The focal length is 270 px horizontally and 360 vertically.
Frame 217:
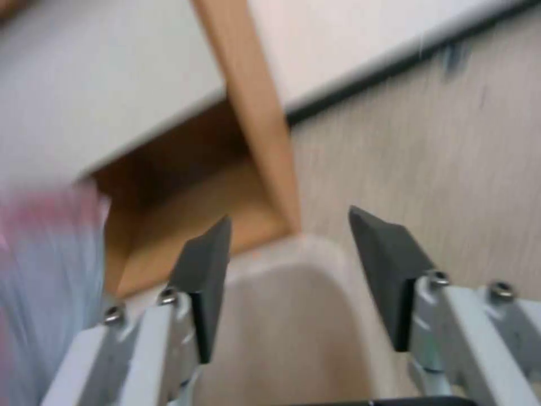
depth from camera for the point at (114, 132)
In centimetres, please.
37.8 cm

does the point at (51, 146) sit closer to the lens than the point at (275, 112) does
Yes

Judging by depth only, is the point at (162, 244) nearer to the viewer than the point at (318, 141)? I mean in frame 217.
Yes

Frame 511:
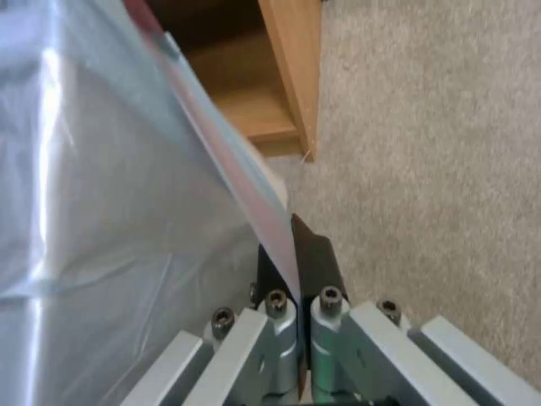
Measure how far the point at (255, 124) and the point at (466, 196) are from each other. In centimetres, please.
33.4 cm

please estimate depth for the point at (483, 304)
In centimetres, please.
34.5 cm

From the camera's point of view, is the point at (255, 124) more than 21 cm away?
Yes

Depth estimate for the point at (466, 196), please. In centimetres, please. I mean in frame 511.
39.3 cm

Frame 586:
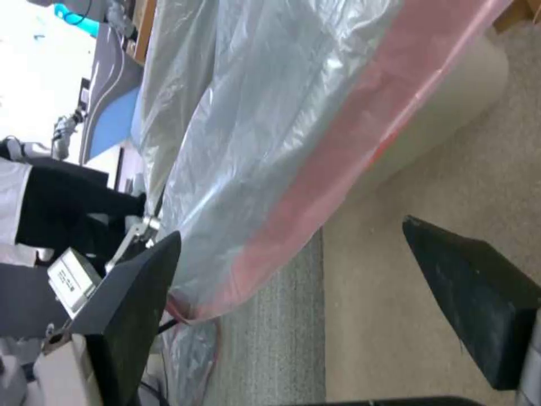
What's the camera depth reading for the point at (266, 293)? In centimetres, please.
81.6 cm

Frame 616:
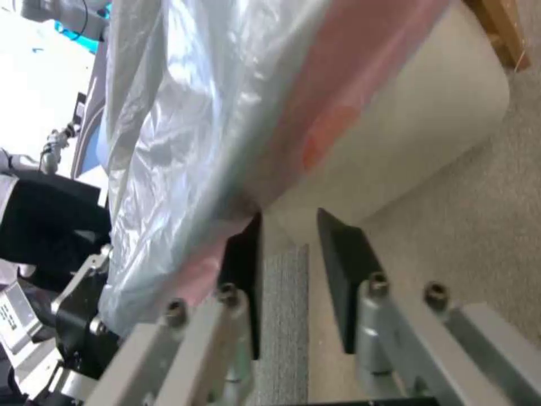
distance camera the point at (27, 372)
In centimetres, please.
19.8 cm

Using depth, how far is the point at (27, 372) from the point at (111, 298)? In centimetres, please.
10.0 cm

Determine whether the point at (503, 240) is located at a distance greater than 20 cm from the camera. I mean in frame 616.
Yes

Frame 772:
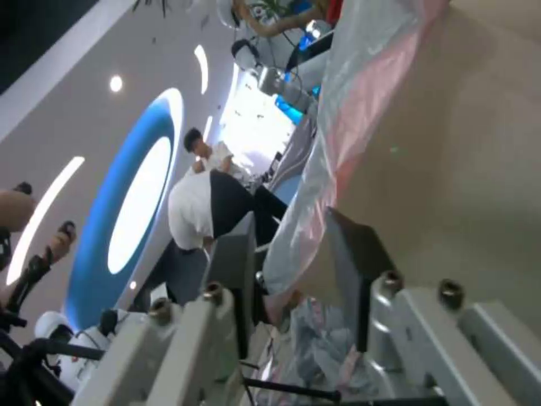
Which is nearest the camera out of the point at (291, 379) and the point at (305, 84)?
The point at (291, 379)

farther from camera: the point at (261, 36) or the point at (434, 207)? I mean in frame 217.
The point at (261, 36)

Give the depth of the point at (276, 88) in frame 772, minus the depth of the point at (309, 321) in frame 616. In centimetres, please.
118.3 cm

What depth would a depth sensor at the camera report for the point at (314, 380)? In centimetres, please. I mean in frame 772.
111.7 cm

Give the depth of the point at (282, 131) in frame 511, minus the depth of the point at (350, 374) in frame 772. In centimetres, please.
-36.6 cm

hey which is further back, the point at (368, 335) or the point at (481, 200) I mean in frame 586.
The point at (368, 335)

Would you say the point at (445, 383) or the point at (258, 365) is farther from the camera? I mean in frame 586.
The point at (258, 365)

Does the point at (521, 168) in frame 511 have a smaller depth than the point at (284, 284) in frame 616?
Yes

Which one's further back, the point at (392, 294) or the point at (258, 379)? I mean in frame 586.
The point at (258, 379)

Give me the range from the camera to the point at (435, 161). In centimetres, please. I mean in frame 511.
42.6 cm

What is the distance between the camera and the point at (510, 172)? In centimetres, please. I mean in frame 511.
38.7 cm

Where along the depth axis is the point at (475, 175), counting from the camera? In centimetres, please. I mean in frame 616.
39.8 cm

